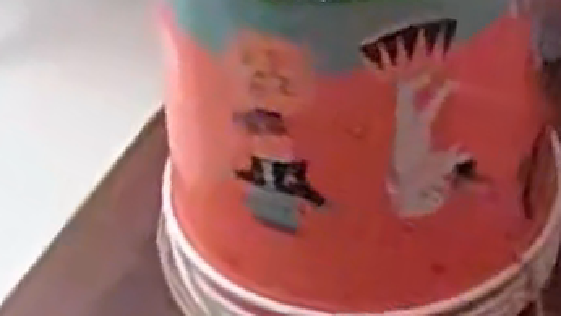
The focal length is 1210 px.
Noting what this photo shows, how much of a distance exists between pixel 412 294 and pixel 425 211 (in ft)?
0.107

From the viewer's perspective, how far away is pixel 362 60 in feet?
1.258

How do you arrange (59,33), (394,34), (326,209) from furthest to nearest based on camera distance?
1. (59,33)
2. (326,209)
3. (394,34)

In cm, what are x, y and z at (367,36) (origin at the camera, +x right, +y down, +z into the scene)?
(2.7, -3.8, 37.8)

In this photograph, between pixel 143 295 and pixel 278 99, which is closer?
pixel 278 99

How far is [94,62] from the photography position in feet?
2.454

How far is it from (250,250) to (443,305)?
0.072m

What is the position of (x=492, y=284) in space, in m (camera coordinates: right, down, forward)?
(0.078, 0.047, 0.446)

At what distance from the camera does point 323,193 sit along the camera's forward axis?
411 mm

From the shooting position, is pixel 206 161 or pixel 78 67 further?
pixel 78 67

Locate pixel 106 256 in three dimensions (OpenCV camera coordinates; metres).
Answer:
(-0.074, 0.042, 0.522)

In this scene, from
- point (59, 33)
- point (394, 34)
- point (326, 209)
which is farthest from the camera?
point (59, 33)

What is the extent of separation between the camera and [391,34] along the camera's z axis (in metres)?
0.378

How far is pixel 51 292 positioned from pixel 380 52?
19.9 cm

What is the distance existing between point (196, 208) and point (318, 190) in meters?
0.062

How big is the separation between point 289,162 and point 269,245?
3.7 centimetres

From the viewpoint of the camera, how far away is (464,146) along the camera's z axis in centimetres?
40.7

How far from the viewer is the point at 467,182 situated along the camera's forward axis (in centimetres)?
41.5

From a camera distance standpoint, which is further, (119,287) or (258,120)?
(119,287)

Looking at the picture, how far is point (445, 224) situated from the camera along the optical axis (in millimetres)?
420

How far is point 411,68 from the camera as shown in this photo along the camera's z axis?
0.386 m

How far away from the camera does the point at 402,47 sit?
381 millimetres

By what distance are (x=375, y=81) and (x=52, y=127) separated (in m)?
0.396
